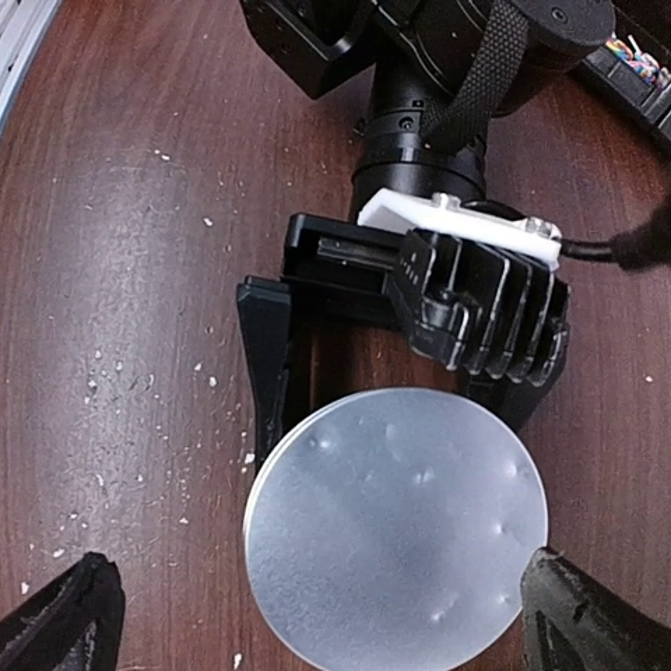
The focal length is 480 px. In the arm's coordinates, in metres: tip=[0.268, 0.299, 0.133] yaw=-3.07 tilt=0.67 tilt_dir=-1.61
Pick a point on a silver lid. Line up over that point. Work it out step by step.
Silver lid: pixel (397, 516)
Where the gripper would land: (314, 565)
Gap right in the image ~ 0.022 m
Gap up in the image ~ 0.012 m
Image right, in the arm's axes = (cos(yaw), sin(yaw)) = (cos(-3.07), sin(-3.07)) = (-0.997, -0.072)
Image up, in the arm's axes = (-sin(yaw), cos(yaw)) = (0.072, -0.997)
Move = gap right * image right + gap up * image up = 0.022 * (-0.997, -0.072) + 0.012 * (0.072, -0.997) = (-0.021, -0.014) m
New position = tip + move = (0.268, 0.299) + (-0.021, -0.014) = (0.247, 0.285) m
Length of the move = sqrt((-0.021)**2 + (-0.014)**2) = 0.025 m
Lined up before the move (within 0.02 m)? 0.025 >= 0.02, so no
